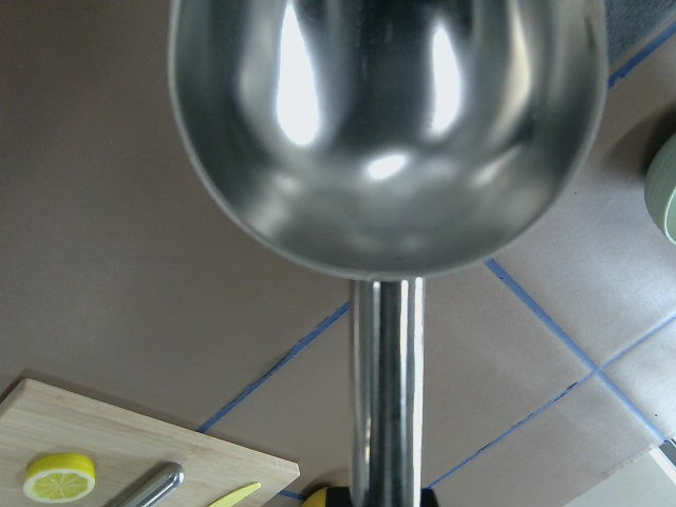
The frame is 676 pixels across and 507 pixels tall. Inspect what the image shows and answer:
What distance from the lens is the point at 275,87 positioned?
13.3cm

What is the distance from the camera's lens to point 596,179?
0.454 m

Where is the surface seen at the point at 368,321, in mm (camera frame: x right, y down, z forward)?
(7, 17, 116)

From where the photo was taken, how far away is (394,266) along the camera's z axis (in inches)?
4.60

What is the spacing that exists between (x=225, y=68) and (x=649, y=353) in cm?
75.2

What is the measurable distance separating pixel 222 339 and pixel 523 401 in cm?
44.2

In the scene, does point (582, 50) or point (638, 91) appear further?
point (638, 91)

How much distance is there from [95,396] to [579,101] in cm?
45.9

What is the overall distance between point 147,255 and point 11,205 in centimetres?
9.3

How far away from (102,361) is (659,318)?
662 mm

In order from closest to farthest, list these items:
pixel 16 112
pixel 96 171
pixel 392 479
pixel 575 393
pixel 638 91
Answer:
1. pixel 392 479
2. pixel 16 112
3. pixel 96 171
4. pixel 638 91
5. pixel 575 393

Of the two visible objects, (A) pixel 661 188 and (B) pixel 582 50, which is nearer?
(B) pixel 582 50

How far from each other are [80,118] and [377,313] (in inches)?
10.63

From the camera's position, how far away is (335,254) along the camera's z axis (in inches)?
4.74

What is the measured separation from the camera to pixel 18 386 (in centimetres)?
40.8

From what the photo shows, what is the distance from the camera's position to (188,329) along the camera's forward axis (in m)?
0.428

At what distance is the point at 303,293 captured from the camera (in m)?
0.440

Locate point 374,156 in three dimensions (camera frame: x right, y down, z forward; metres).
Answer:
(0.010, -0.026, 0.133)

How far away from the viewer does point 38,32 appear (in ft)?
0.881

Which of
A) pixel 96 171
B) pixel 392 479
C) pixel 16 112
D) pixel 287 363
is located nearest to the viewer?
pixel 392 479

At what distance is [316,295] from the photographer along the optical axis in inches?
17.56

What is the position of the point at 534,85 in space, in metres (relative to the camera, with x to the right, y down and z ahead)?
(0.053, -0.045, 0.132)

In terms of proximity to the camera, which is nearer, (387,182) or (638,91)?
(387,182)
